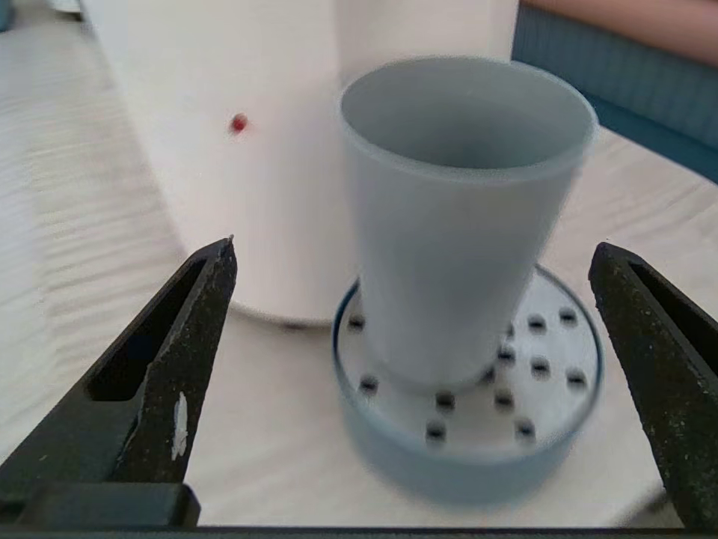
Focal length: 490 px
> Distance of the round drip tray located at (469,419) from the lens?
~8.4 in.
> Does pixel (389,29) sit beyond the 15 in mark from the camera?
No.
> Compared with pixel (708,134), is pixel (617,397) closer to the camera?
Yes.
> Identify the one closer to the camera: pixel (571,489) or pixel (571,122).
Pixel (571,122).
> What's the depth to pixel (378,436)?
~8.6 in.
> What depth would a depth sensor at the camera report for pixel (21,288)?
~14.3 in.
